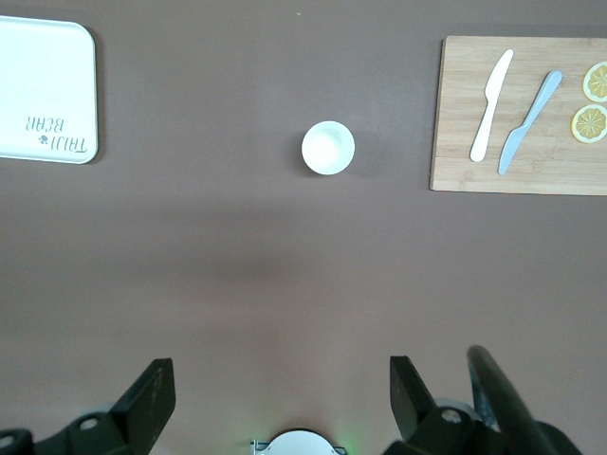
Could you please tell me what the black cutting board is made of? It's light tan, and looks like wood.
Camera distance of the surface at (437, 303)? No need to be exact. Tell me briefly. That's 655 millimetres.
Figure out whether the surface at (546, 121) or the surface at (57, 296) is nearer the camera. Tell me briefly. Going with the surface at (546, 121).
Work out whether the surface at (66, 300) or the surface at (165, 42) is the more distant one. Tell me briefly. The surface at (66, 300), it's more distant.
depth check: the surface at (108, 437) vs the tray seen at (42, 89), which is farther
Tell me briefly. The tray seen at (42, 89) is further.
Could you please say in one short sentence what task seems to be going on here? A robot seems to be getting ready to handle kitchen items on a table.
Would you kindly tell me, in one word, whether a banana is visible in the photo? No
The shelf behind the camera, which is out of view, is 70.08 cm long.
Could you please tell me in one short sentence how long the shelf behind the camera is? The shelf behind the camera is 70.08 cm long.
